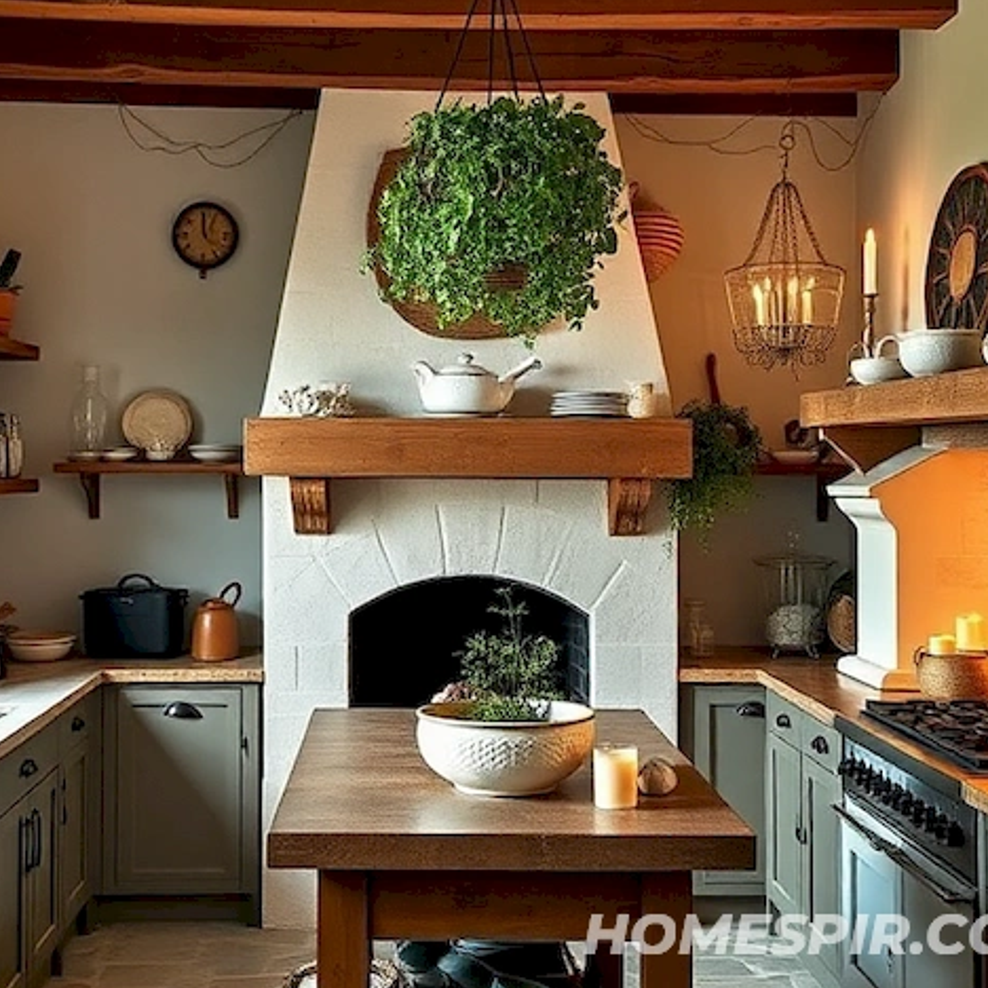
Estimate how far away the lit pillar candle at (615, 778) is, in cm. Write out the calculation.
Edge pixels: (615, 745), (615, 811)
Real size ≈ 12.3 cm
Size in pixels = 811 - 745 = 66 px
Focal length ≈ 1660 px
Depth = focal length * real size / size in pixels = 1660 * 12.3 / 66 = 309.4 cm
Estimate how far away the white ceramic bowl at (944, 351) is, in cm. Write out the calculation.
Edge pixels: (897, 355), (982, 345)
Real size ≈ 21.1 cm
Size in pixels = sqrt((982 - 897)^2 + (355 - 345)^2) = 86 px
Depth = focal length * real size / size in pixels = 1660 * 21.1 / 86 = 407.3 cm
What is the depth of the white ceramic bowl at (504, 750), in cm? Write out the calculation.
Edge pixels: (415, 742), (594, 742)
Real size ≈ 34.6 cm
Size in pixels = 594 - 415 = 179 px
Depth = focal length * real size / size in pixels = 1660 * 34.6 / 179 = 320.9 cm
